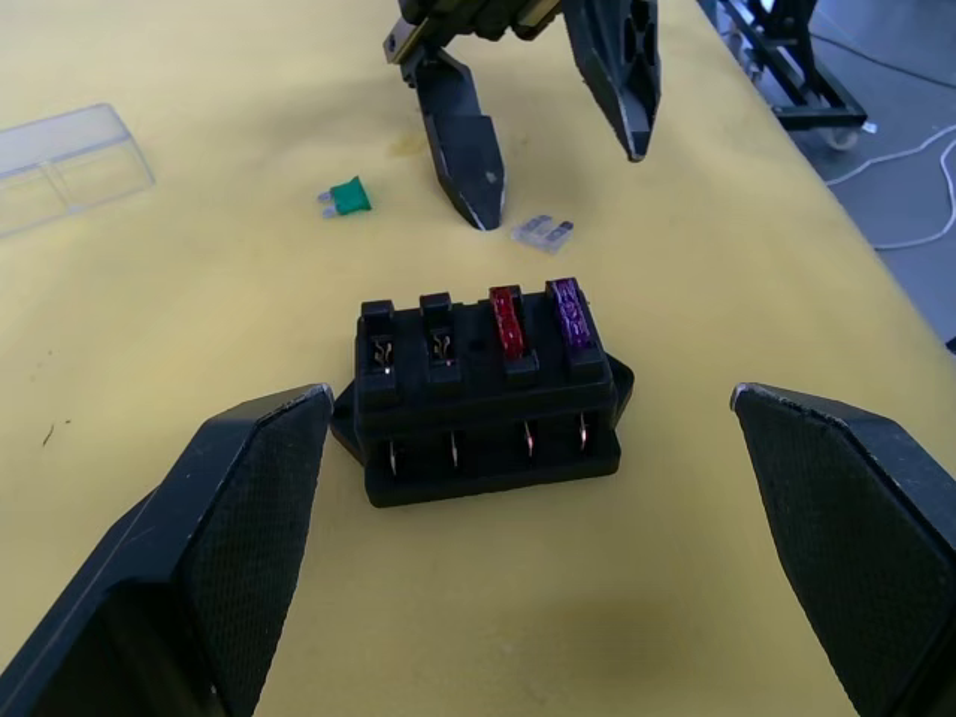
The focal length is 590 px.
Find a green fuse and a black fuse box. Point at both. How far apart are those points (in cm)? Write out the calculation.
Green fuse: pixel (347, 197), depth ≈ 21.8 cm
Black fuse box: pixel (493, 395), depth ≈ 13.6 cm
Offset in the image plane ≈ 8.5 cm
Depth offset = 21.8 - 13.6 = 8.2 cm
Total distance = √(offset in the image plane² + depth offset²) = √(8.5² + 8.2²) = 11.8 cm
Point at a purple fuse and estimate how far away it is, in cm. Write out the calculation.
Location: (572, 320)
Edges: (561, 280), (581, 349)
Size in the image = √((581 - 561)² + (349 - 280)²) = 72 px
True size ≈ 1.8 cm
Distance from the camera = focal length × true size / size in the image = 590 × 1.8 / 72 = 14.8 cm
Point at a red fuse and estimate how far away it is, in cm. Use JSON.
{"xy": [502, 305], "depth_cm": 14.5}
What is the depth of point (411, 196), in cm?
22.5
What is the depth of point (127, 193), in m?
0.223
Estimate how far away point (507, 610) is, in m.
0.131
